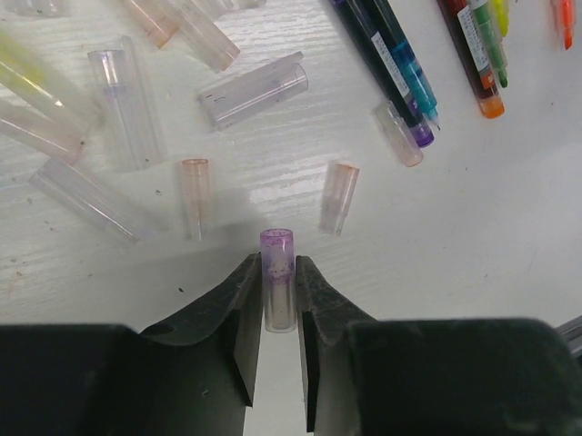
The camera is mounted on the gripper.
### Is the surface at (483, 183) nearer the camera than the surface at (338, 42), or is it the reverse?
the surface at (338, 42)

### Let me know whether the surface at (441, 89) is farther from the camera than 7.9 cm.
yes

### distance from camera to the pens located at (405, 64)? No need to be exact.
15 cm

### Camera-to-purple-tinted cap located at (277, 272) range? No need to be exact.
13 cm

### Please tell me the depth of the surface at (434, 39) as seen from the camera. No need to be exact.
16 cm

